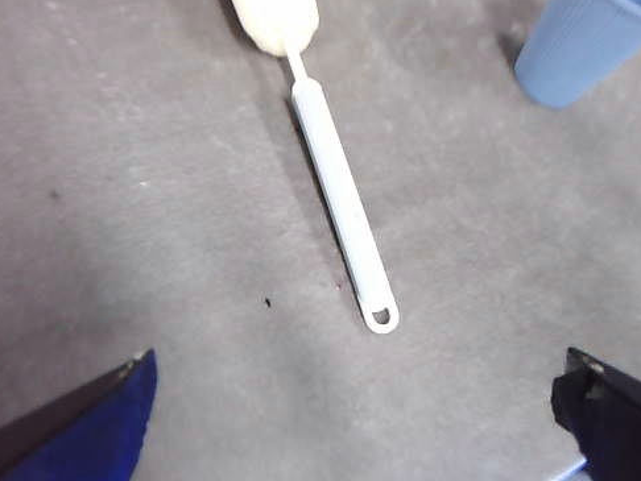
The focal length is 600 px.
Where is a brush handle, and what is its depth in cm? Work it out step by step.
Pixel: (375, 298)
Opposite edges: (302, 79), (387, 332)
Span in the image = √((387 - 302)² + (332 - 79)²) = 267 px
Real span ≈ 16.3 cm
Distance from the camera = focal length × real span / span in the image = 600 × 16.3 / 267 = 36.6 cm
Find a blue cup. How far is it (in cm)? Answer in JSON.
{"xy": [604, 8], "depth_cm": 37.3}
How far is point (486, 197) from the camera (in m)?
0.400
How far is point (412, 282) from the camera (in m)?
0.353
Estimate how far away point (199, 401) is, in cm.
28.6
